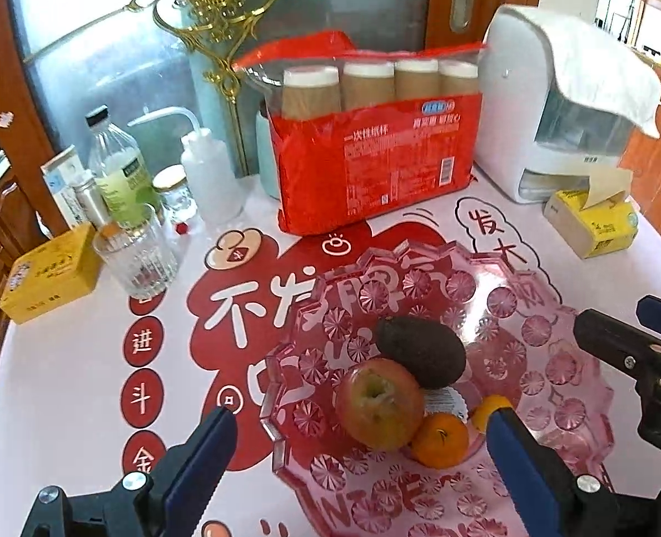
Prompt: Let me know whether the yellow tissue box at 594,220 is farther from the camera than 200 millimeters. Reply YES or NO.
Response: YES

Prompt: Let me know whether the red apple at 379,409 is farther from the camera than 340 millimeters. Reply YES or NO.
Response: NO

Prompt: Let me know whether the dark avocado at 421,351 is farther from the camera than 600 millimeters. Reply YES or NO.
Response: NO

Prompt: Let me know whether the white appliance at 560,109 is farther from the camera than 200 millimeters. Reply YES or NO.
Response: YES

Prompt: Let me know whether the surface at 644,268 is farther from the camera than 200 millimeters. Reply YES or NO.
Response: YES

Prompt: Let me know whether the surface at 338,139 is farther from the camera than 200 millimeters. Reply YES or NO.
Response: YES

